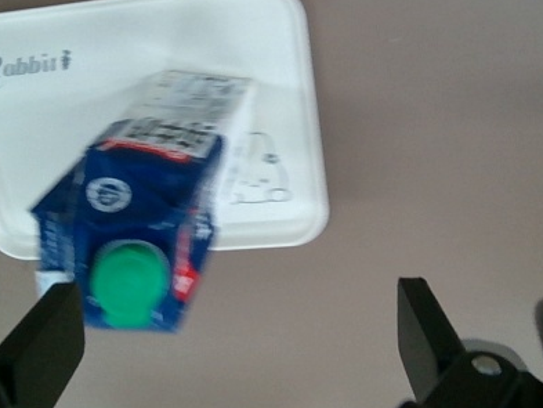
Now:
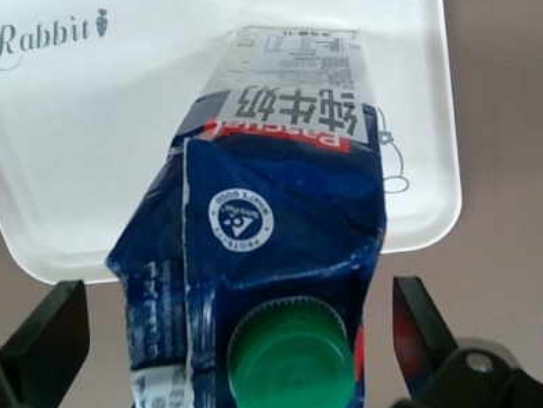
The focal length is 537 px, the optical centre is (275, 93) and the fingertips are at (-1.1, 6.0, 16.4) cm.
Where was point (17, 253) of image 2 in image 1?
out of view
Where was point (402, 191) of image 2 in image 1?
[286, 200]
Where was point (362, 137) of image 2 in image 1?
[201, 154]
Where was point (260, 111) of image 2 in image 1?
[144, 134]
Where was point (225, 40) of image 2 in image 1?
[152, 80]
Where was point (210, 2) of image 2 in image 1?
[146, 51]
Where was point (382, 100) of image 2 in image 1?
[270, 131]
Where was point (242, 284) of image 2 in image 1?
[104, 229]
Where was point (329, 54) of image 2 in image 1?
[218, 96]
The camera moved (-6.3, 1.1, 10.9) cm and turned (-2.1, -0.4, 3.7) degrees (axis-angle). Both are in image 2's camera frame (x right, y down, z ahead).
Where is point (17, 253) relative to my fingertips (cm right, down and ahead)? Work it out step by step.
In image 1: out of view, so can't triangulate
Depth by eye ≈ 36.5 cm
Right of the camera ≈ -17.8 cm
Down from the camera ≈ 11.0 cm
Offset = (right, down, depth) − fingertips = (-17.8, 11.0, 36.5) − (-1.1, 6.0, 16.4) = (-16.7, 5.0, 20.1) cm
Between the fingers? no
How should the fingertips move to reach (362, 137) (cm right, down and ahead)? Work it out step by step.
In image 1: (201, 154)
Lens distortion: small
Corrected for the turn = (201, 154) rotated by (2.1, 0.4, -3.7) degrees = (209, 139)
Parallax in x = 209 − 362 = -153 px
Pixels from centre = 209 − 275 = -66 px
Depth = (focal length × move right − pixels from centre × move ahead) / parallax = (537 × (-6.3) − (-66) × 10.9) / (-153) = (-3383.1 − (-719.4)) / (-153) = -2663.7 / (-153) = 17.4 cm
Right of the camera = (x − centre x) × depth / focal length = (362 − 275) × 17.4 / 537 = 2.8 cm
Down from the camera = (y − centre y) × depth / focal length = (137 − 93) × 17.4 / 537 = 1.4 cm
Offset = (right, down, depth) − fingertips = (2.8, 1.4, 17.4) − (-1.1, 6.0, 16.4) = (3.9, -4.6, 1.0) cm
Between the fingers? no
